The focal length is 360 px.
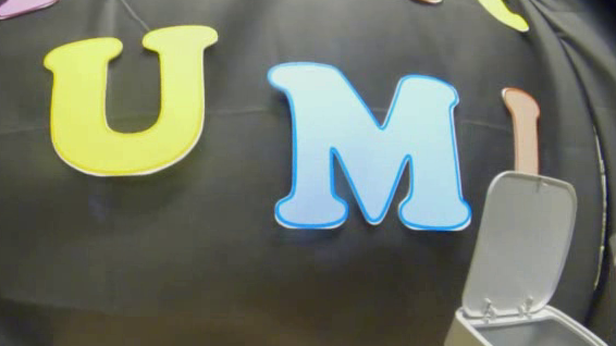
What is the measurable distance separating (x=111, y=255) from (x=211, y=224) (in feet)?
0.638

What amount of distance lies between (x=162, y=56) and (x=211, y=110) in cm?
16.0

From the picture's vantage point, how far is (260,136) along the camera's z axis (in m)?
0.618

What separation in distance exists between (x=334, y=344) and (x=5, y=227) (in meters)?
0.709

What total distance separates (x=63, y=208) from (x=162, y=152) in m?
0.225

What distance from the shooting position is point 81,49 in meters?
0.571

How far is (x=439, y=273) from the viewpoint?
652 millimetres

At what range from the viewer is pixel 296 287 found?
588 millimetres

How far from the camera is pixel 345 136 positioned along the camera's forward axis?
63.6 centimetres

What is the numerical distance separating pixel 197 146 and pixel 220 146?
4.0cm

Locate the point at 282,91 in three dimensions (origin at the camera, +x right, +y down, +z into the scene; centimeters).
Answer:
(-3.7, -17.0, 63.8)

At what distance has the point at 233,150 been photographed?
604 mm

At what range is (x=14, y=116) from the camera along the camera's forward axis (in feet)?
1.705

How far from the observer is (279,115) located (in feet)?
2.072

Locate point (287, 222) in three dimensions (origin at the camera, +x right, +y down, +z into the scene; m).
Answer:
(-0.034, 0.094, 0.586)

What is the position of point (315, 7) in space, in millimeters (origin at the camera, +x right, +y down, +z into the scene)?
(57, -392, 666)

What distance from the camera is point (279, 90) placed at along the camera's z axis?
2.102ft

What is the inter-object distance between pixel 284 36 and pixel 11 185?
64.3 cm
